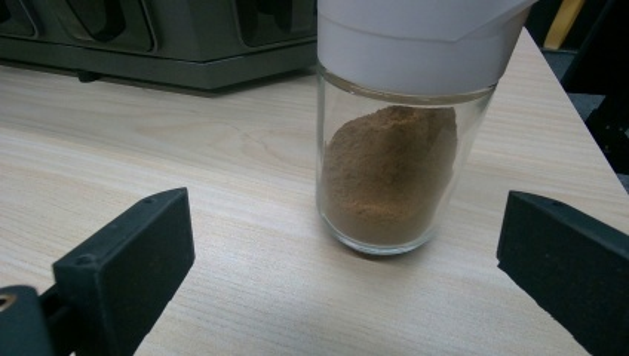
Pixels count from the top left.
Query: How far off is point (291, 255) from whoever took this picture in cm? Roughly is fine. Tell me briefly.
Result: About 14 cm.
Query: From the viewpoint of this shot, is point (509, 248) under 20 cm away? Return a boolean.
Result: True
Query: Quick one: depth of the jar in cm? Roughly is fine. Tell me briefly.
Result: About 11 cm.
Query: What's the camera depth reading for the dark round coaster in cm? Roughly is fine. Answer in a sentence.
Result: The camera can't see the dark round coaster from here.
